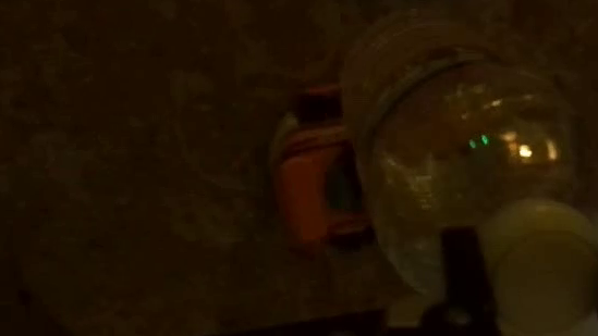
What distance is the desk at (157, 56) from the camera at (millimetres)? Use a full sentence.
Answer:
The depth of the desk at (157, 56) is 462 mm.
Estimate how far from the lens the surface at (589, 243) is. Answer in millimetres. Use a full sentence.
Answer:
The photo places the surface at (589, 243) at a depth of 154 mm.
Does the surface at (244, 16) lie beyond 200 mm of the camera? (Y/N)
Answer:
Y.
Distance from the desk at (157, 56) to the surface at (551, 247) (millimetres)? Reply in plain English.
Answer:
Straight-line distance, the surface at (551, 247) to the desk at (157, 56): 343 mm.
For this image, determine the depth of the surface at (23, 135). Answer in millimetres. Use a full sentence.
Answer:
The surface at (23, 135) appears at a camera distance of 472 mm.
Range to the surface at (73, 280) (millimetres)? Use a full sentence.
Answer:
Along the camera's viewing axis, the surface at (73, 280) is 501 mm out.
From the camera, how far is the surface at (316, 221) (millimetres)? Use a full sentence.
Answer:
The photo places the surface at (316, 221) at a depth of 435 mm.
